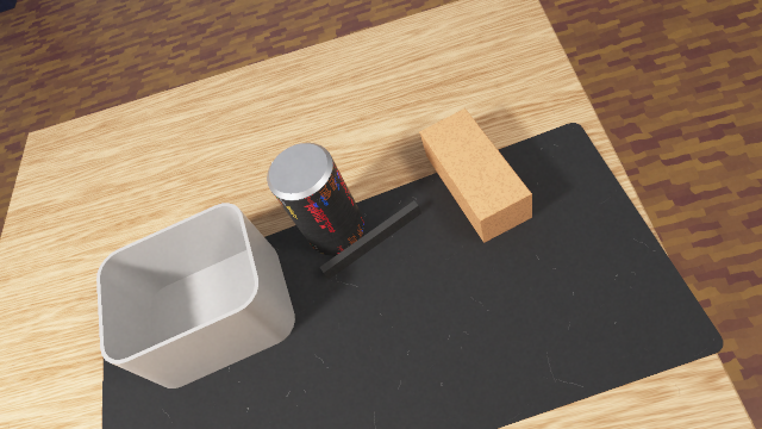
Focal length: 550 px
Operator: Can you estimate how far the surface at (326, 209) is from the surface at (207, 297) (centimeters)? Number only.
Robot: 18.9
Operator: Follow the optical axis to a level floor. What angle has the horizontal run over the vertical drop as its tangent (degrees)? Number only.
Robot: 34
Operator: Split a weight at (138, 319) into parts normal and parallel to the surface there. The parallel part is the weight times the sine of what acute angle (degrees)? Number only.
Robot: 90
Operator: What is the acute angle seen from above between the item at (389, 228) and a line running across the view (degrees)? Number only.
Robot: 33
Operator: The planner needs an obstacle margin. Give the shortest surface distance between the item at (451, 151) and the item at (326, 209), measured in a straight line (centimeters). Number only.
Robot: 9.8
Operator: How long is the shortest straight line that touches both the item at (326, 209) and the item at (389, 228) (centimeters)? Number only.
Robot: 0.4
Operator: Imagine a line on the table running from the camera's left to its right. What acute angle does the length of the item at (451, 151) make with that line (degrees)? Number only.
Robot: 66
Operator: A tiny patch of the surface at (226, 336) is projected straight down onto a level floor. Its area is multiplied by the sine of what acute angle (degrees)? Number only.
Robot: 0
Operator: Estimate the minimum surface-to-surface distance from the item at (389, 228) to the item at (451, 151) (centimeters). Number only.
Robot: 4.0
